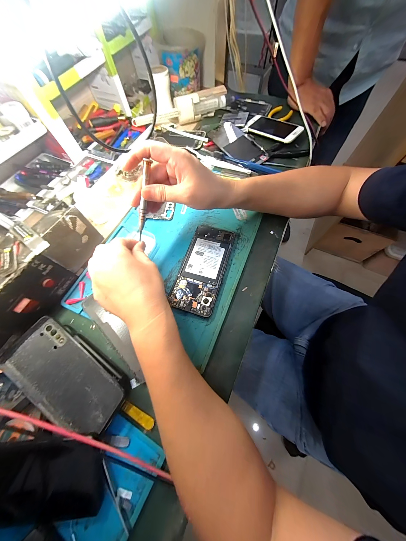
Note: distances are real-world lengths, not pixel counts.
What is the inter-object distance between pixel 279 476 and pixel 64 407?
2.977 ft

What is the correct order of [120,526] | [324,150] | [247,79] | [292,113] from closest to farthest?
[120,526] → [292,113] → [324,150] → [247,79]

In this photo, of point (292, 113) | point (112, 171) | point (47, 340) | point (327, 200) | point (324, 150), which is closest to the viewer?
point (47, 340)

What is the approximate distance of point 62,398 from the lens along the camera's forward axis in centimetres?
21.3

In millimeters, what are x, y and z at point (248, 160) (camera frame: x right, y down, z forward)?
(102, -244, 389)

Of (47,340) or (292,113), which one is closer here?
(47,340)

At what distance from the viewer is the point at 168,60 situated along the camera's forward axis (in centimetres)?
44.8

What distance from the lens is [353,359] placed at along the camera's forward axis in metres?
0.248

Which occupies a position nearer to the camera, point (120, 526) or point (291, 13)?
point (120, 526)

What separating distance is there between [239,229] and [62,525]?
41.8 centimetres

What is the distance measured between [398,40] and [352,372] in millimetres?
850

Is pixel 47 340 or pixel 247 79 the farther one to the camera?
pixel 247 79

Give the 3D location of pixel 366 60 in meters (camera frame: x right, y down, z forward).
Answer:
(0.445, -0.572, 0.477)

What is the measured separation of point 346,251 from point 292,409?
1034mm

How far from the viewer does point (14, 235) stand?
23.3cm

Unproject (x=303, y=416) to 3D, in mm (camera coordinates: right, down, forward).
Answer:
(210, 306, 366)

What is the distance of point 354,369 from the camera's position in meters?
0.234

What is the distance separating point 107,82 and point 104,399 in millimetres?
671

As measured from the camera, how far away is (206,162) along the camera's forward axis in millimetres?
407

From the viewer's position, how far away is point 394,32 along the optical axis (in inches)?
17.61

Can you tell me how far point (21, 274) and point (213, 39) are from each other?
733 mm

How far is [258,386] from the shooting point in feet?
1.376

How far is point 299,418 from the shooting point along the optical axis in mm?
364
